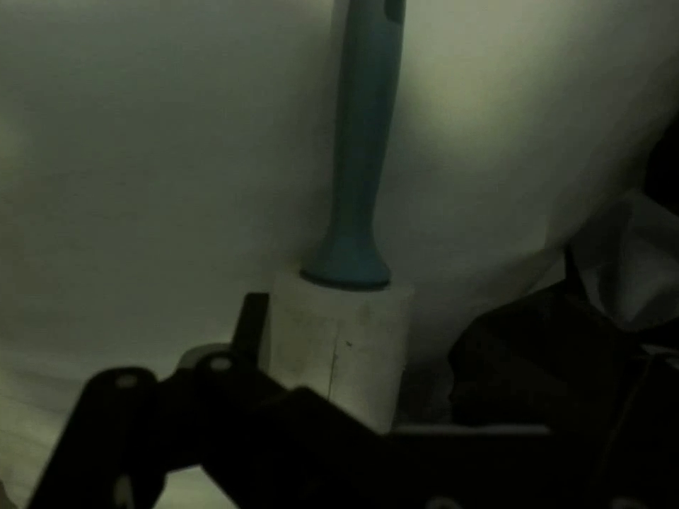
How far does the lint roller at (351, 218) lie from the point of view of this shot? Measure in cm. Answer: 20.6 cm
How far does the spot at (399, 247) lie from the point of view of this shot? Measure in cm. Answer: 25.0 cm
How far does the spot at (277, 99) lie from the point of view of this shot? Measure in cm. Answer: 21.9 cm
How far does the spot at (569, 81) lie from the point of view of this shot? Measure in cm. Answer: 23.2 cm
